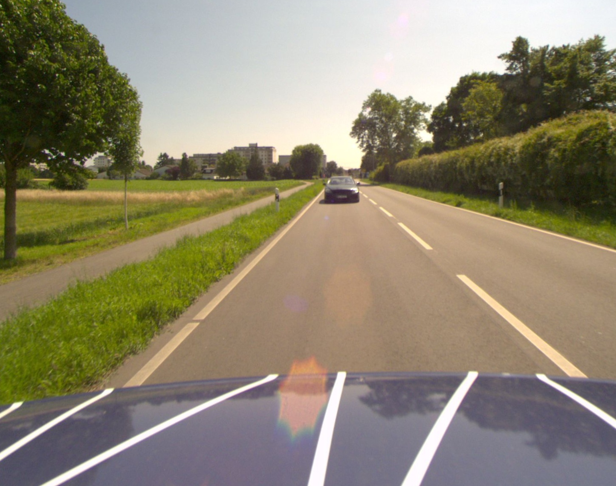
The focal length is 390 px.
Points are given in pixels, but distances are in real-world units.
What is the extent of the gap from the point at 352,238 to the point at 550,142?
29.3 feet

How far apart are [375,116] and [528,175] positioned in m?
46.3

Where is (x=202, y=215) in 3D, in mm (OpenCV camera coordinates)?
(-5781, -1613, 22483)

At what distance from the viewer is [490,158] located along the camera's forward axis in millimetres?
18288

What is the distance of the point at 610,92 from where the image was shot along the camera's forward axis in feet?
64.6

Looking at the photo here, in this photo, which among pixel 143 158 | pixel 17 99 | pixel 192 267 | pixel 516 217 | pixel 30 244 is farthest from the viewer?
pixel 143 158

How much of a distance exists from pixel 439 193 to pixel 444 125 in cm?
2170

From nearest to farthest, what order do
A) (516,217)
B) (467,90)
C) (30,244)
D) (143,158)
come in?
(516,217) < (30,244) < (143,158) < (467,90)

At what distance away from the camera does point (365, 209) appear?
1743 centimetres

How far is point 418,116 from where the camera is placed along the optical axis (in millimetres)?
55432

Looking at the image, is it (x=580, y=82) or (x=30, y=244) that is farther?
(x=580, y=82)

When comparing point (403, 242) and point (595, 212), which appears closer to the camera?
point (403, 242)

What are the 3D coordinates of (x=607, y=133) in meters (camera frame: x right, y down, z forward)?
(8.57, -3.06, 9.96)

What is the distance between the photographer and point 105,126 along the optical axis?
12.1 metres

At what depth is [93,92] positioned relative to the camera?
10.4 m

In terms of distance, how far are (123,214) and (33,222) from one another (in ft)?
16.0

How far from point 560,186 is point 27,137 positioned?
16273 mm

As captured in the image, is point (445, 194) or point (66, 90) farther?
point (445, 194)

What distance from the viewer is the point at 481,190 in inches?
819

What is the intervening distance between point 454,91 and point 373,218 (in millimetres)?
31206

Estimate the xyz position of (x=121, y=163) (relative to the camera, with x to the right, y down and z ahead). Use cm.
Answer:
(-821, -361, 1781)

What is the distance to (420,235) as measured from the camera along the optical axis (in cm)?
998

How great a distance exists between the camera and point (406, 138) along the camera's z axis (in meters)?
53.6
